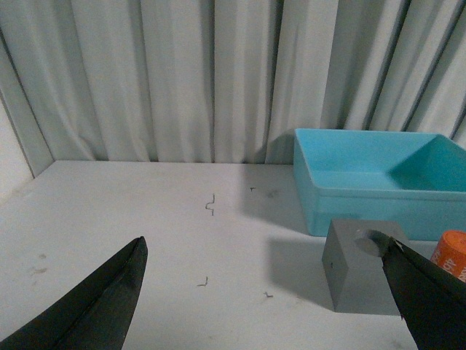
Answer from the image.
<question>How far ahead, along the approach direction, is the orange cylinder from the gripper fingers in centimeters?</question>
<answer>18.4 centimetres</answer>
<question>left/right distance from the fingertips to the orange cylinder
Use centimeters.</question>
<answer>Right: 25.9 centimetres</answer>
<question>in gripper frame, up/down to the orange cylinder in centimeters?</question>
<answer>Down: 19.0 centimetres</answer>
